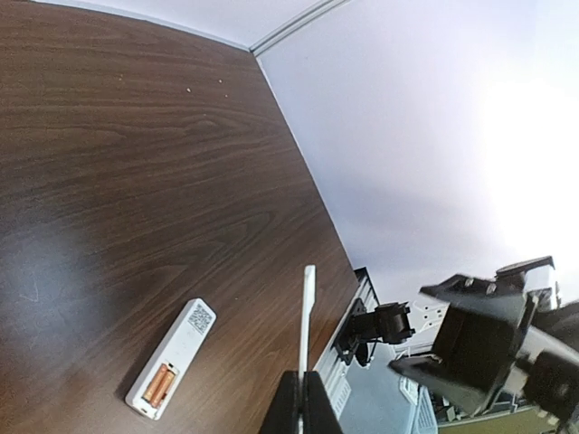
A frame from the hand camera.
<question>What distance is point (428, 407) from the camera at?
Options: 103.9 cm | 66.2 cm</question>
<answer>103.9 cm</answer>
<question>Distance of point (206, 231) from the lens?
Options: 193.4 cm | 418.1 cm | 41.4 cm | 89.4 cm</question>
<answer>41.4 cm</answer>
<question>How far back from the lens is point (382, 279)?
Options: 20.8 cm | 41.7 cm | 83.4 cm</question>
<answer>83.4 cm</answer>
